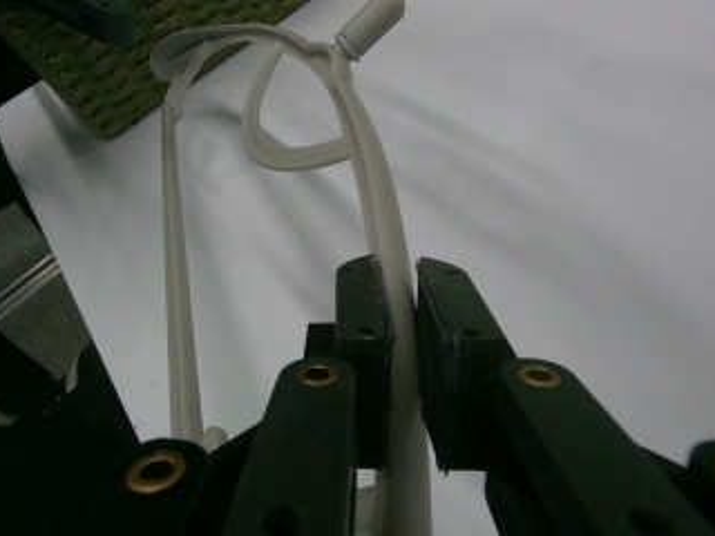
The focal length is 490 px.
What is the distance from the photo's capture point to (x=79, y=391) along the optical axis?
1.320ft

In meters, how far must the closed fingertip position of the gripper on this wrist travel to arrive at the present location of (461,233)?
0.148

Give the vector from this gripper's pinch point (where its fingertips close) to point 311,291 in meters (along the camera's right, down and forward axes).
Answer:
(-0.032, 0.006, 0.146)

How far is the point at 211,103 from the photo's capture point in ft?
1.230

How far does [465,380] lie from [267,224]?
23.3 centimetres

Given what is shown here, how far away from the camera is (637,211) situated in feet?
0.754

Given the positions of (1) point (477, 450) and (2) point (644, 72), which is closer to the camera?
(1) point (477, 450)

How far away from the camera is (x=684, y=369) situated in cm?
19.0

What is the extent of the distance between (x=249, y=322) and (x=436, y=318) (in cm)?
19.0

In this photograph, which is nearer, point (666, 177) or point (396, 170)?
point (666, 177)

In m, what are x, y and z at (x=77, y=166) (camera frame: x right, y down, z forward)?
(-0.223, -0.081, 0.383)

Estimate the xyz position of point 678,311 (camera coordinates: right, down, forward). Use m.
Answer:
(0.133, 0.018, 0.202)

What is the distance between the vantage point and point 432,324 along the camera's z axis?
8.6 centimetres

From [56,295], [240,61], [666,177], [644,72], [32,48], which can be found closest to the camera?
[666,177]

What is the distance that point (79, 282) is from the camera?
1.032ft

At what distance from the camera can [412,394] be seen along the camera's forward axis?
91mm

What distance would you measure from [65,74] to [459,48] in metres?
0.277

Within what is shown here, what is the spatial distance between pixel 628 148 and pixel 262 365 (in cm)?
21.7

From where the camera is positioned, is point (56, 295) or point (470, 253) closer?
point (470, 253)

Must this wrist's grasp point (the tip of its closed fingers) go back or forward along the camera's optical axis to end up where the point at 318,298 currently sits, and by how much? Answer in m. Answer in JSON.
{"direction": "forward", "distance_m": 0.143}

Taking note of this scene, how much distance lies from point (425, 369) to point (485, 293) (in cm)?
14.9

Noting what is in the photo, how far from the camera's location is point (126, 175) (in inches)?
14.10

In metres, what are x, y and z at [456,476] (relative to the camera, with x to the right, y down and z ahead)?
(0.039, 0.083, 0.192)

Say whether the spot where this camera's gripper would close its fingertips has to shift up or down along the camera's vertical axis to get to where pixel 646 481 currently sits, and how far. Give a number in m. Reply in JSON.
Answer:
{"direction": "down", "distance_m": 0.016}

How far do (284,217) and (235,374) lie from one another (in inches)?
3.83

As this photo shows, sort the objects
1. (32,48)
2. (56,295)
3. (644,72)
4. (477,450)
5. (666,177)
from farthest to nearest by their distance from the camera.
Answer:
(56,295)
(32,48)
(644,72)
(666,177)
(477,450)

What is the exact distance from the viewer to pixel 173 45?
33.1cm
